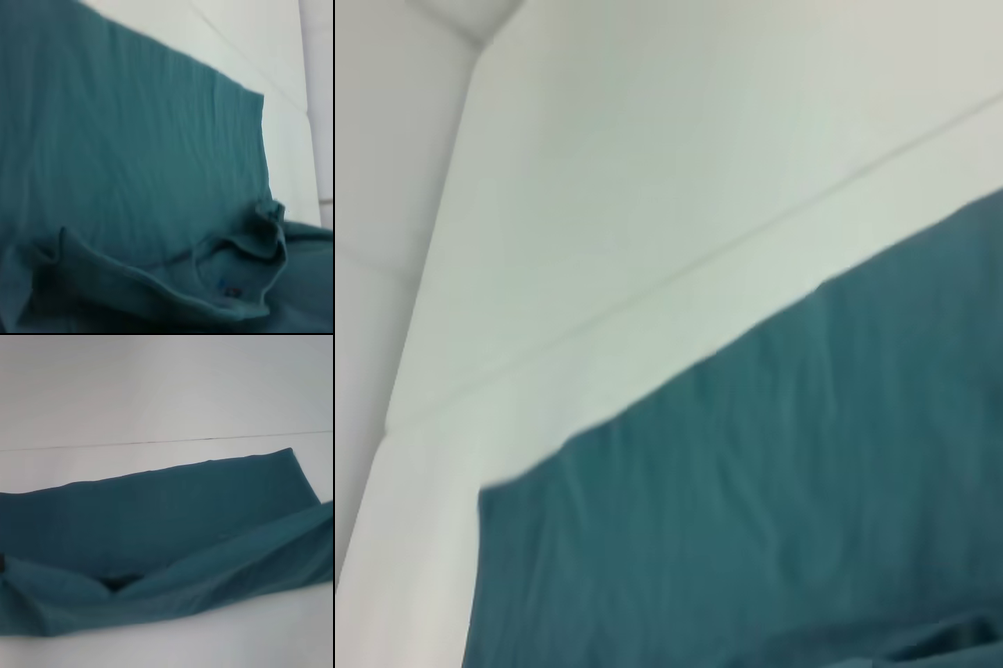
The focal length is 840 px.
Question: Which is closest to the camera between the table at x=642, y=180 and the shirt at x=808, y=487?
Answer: shirt

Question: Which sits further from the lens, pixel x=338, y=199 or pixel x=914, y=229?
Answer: pixel x=338, y=199

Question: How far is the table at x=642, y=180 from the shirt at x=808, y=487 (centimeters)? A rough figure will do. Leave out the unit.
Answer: 36

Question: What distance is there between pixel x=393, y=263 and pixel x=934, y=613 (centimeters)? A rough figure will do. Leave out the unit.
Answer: 91

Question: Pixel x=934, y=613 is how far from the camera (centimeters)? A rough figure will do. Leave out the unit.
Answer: 34

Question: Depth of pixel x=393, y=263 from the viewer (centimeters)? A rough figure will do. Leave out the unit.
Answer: 110

